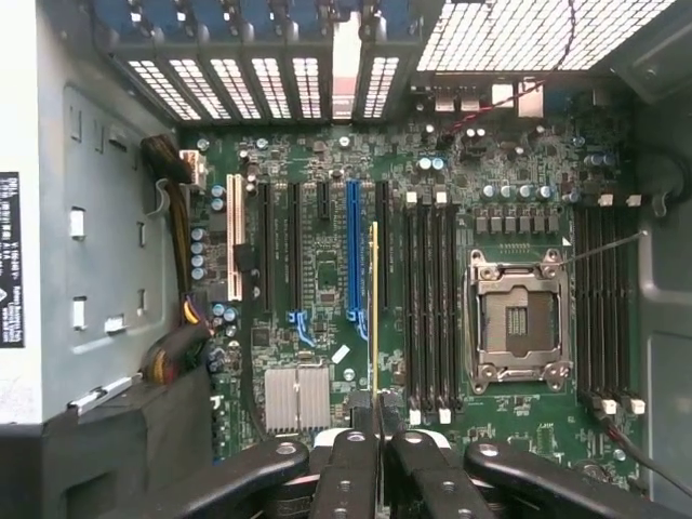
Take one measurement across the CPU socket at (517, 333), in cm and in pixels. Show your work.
Actual size: about 8.3 cm
Edge pixels: (515, 262), (519, 380)
Size in pixels = sqrt((519 - 515)^2 + (380 - 262)^2) = 118 px
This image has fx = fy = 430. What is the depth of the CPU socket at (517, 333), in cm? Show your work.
Depth = focal length * actual size / size in pixels = 430 * 8.3 / 118 = 30.2 cm
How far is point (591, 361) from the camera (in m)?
0.30
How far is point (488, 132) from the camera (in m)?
0.30
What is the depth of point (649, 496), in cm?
30.2
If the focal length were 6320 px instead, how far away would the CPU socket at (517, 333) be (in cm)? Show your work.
Depth = focal length * actual size / size in pixels = 6320 * 8.3 / 118 = 444.5 cm
